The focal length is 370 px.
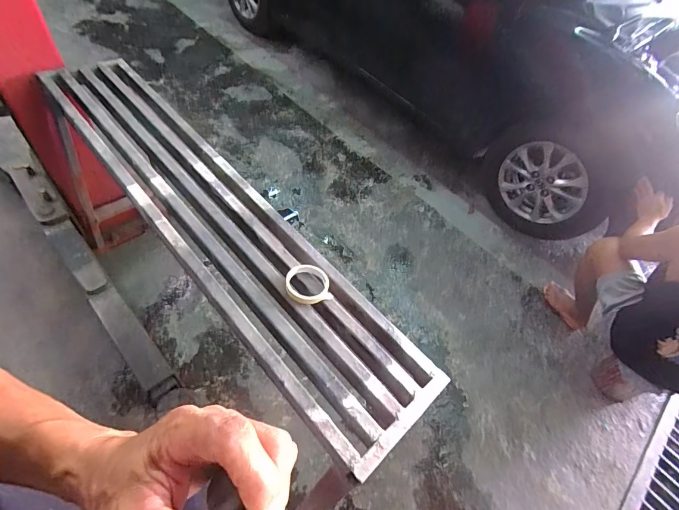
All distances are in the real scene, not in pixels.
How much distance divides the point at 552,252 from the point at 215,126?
2.143m

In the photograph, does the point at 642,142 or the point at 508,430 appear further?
the point at 642,142

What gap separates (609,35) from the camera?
64.59 inches

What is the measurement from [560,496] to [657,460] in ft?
1.657

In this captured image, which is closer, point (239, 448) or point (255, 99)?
point (239, 448)

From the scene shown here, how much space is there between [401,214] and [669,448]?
5.051 ft

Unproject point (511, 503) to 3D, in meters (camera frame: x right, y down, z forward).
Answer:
(0.585, 0.843, 1.259)

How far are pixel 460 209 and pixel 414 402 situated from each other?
1.679 meters

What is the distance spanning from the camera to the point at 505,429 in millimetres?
1411

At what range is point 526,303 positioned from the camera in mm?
1849

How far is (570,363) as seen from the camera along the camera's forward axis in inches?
66.81

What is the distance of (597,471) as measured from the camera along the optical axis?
4.556 feet

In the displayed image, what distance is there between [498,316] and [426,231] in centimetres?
56.7

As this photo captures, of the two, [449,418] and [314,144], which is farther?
[314,144]

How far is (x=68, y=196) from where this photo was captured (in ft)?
4.774

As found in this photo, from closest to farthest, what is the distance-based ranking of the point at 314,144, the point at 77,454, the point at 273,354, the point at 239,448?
1. the point at 239,448
2. the point at 77,454
3. the point at 273,354
4. the point at 314,144

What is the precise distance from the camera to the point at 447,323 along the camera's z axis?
5.363ft

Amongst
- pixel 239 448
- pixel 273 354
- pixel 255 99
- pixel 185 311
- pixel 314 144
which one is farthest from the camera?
pixel 255 99

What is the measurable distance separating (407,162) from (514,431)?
160.4cm

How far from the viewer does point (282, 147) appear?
224.1 centimetres

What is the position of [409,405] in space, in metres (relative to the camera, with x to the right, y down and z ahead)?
(0.127, 0.273, 0.674)

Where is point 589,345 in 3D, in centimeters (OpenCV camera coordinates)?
(121.6, 44.2, 180.7)

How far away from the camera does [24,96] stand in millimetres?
1197
